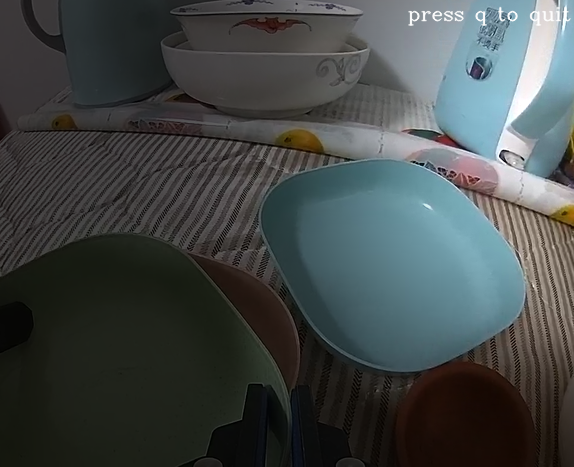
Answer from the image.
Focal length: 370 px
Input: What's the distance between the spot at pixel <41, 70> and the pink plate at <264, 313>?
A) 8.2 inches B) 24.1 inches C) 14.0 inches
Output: B) 24.1 inches
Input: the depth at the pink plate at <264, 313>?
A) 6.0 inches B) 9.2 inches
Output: A) 6.0 inches
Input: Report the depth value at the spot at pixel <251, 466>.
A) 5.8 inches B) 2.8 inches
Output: B) 2.8 inches
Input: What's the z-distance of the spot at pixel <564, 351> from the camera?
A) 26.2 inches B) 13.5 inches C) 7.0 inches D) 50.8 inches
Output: C) 7.0 inches
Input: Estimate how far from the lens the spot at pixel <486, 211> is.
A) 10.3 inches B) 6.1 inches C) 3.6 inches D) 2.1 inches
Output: A) 10.3 inches
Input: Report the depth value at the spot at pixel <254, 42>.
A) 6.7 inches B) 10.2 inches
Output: B) 10.2 inches
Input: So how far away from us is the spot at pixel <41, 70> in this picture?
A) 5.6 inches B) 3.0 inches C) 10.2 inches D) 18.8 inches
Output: D) 18.8 inches
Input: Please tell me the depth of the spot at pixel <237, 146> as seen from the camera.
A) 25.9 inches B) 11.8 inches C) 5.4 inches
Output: B) 11.8 inches
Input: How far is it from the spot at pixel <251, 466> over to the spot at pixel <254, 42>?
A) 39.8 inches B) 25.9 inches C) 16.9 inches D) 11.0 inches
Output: D) 11.0 inches
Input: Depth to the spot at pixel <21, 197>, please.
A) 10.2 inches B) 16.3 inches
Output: A) 10.2 inches
